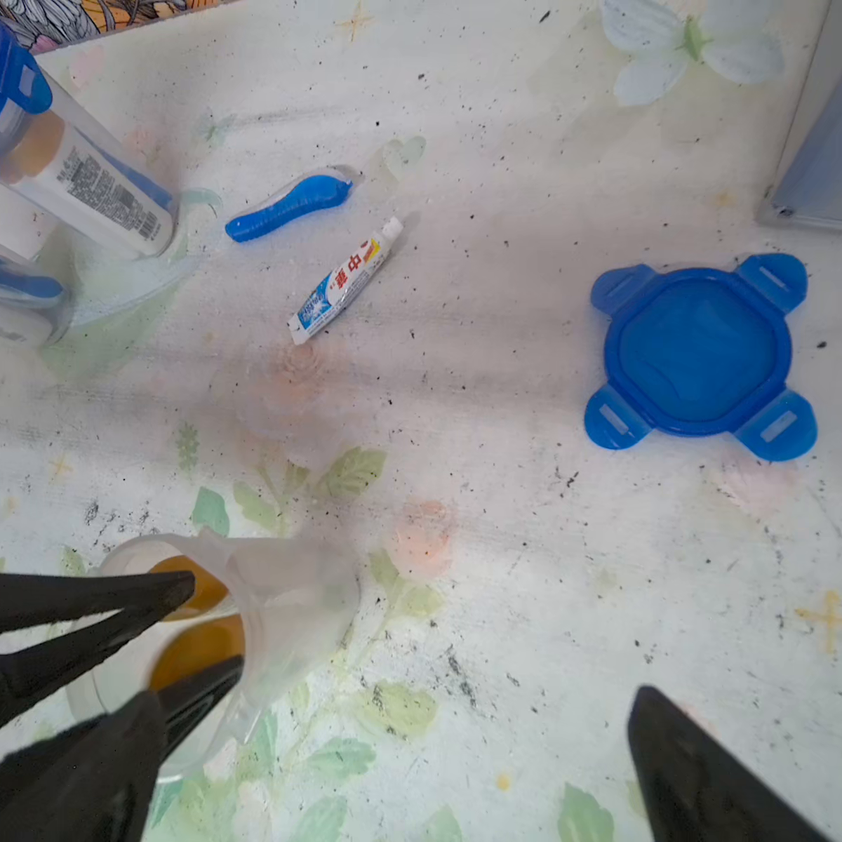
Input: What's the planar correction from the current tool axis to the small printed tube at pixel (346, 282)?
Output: 3.5 cm to the left; 3.2 cm up
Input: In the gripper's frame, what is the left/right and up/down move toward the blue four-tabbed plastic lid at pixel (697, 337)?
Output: 16.1 cm to the right; 2.1 cm up
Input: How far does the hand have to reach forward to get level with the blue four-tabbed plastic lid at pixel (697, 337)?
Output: 18.8 cm
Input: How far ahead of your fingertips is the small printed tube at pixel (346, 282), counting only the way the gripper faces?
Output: 27.8 cm
